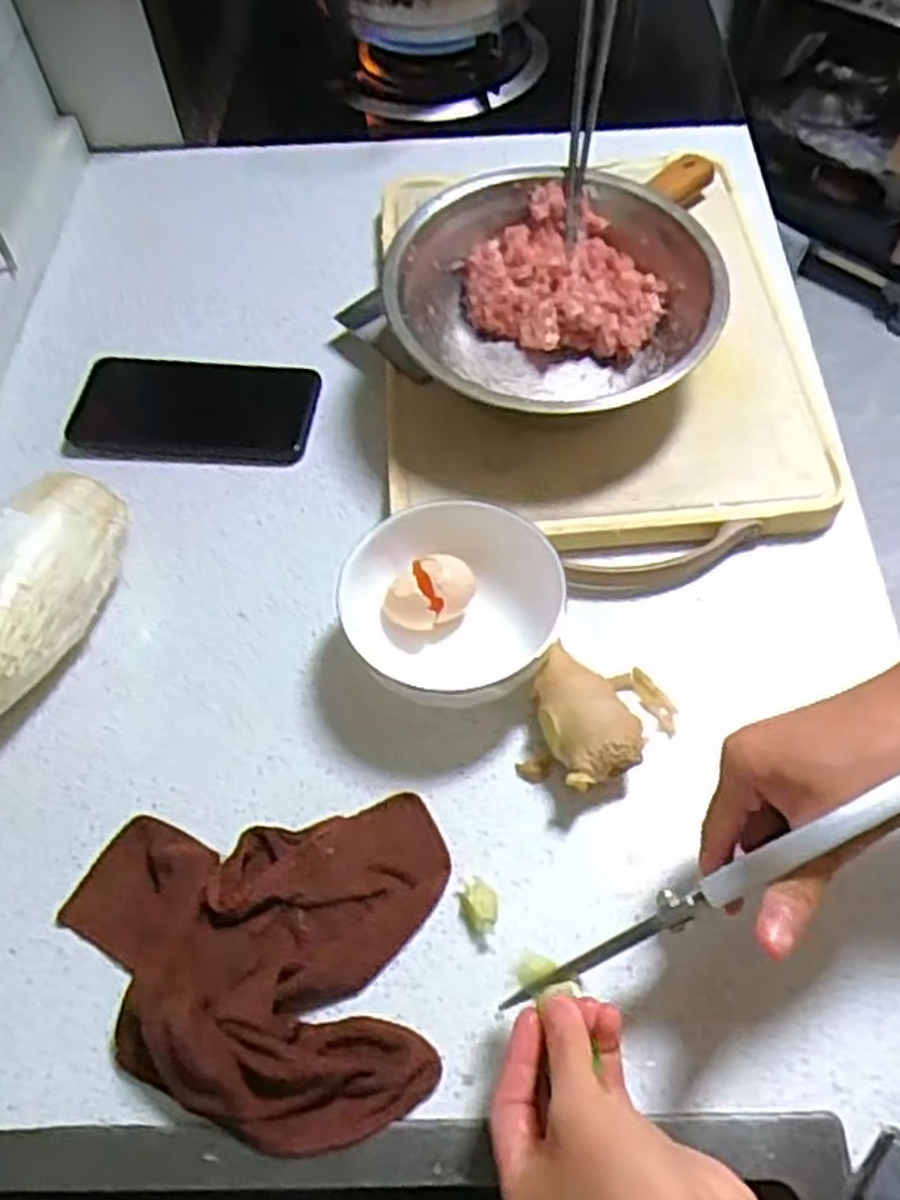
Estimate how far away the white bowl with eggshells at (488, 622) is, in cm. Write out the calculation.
Edges: (336, 600), (567, 600)
Real span ≈ 12.8 cm
Apparent span = 567 − 336 = 231 px
Focal length ≈ 930 px
Distance from the camera = focal length × real span ÷ apparent span = 930 × 12.8 ÷ 231 = 51.5 cm
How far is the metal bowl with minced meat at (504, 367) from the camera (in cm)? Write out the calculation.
Edges: (379, 287), (729, 287)
Real span ≈ 22.6 cm
Apparent span = 729 − 379 = 350 px
Distance from the camera = focal length × real span ÷ apparent span = 930 × 22.6 ÷ 350 = 60.1 cm
